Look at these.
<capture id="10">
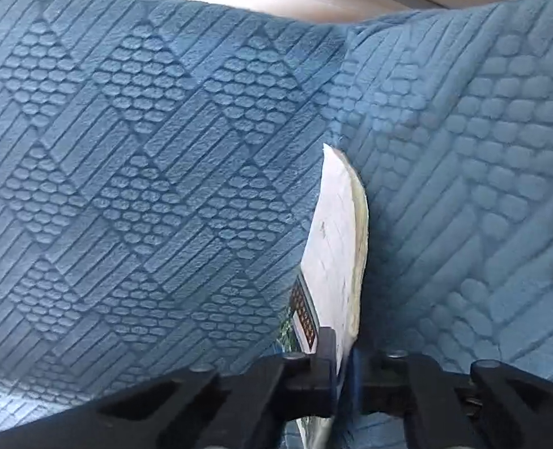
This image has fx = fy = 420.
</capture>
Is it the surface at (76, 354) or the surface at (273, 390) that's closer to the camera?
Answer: surface at (273, 390)
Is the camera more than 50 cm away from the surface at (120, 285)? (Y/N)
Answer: N
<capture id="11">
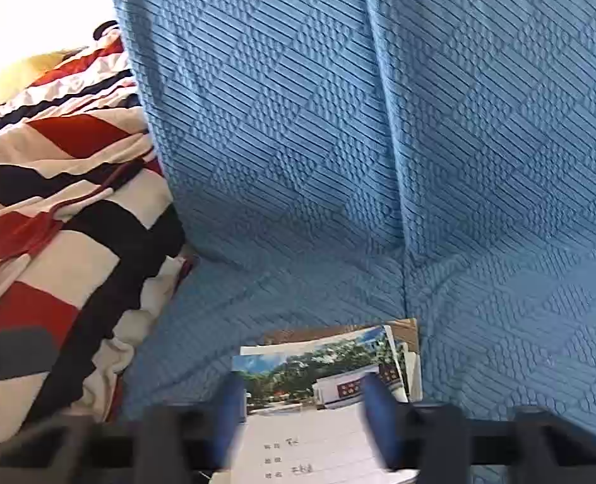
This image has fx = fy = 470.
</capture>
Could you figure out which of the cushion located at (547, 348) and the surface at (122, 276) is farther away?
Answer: surface at (122, 276)
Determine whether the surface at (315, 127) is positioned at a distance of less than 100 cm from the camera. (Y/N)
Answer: Y
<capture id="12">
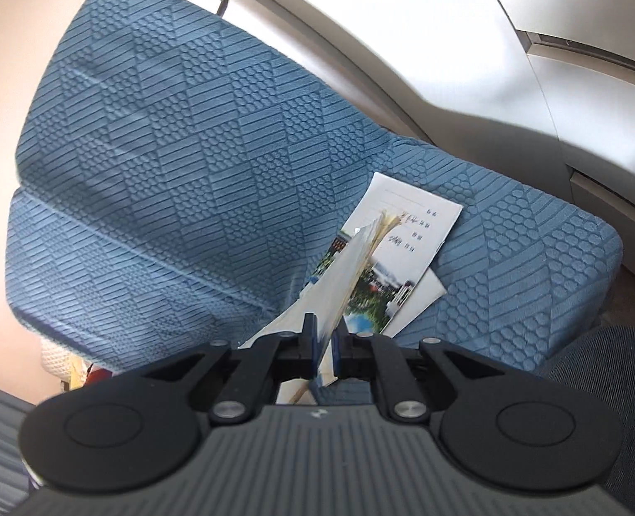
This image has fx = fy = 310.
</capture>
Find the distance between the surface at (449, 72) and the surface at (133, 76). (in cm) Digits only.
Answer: 38.5
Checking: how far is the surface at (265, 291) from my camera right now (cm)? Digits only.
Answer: 50.6
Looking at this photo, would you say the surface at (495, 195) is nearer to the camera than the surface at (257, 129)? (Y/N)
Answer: Y
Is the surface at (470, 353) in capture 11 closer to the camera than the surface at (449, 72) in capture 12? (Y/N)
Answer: N
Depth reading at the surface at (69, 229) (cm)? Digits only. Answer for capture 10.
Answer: 33.1
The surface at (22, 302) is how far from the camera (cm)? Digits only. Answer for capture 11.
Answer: 51.9
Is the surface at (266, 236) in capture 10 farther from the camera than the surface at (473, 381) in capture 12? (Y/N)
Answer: Y
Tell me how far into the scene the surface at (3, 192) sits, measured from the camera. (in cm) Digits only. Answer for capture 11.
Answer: 63.2
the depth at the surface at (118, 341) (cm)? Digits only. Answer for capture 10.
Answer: 34.6
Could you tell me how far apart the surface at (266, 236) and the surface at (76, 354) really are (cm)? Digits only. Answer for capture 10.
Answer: 20.5
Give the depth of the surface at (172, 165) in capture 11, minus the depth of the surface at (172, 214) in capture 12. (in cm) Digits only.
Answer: 28.3
